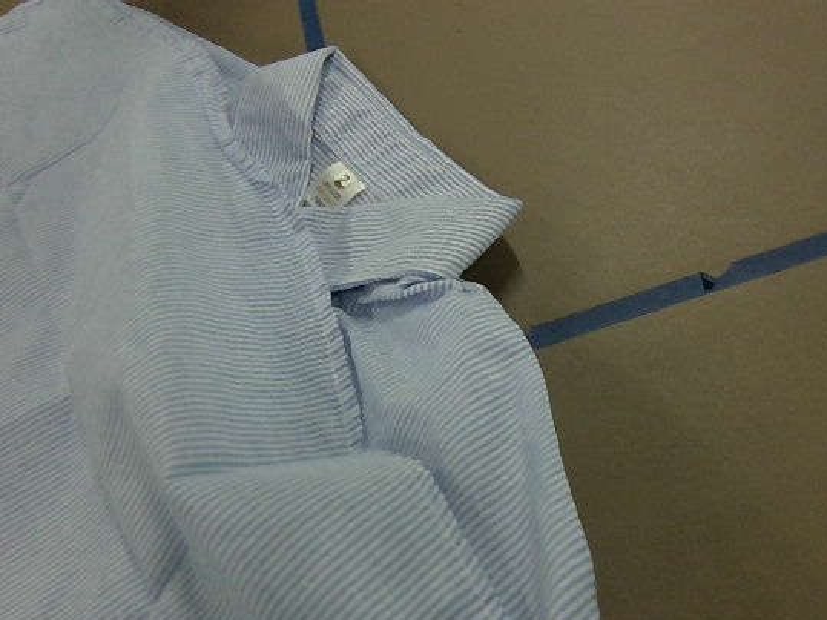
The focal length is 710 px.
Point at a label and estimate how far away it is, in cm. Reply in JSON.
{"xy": [335, 187], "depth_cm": 31.3}
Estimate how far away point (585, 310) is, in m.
0.270
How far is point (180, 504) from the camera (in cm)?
21.5
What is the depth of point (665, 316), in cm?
26.3
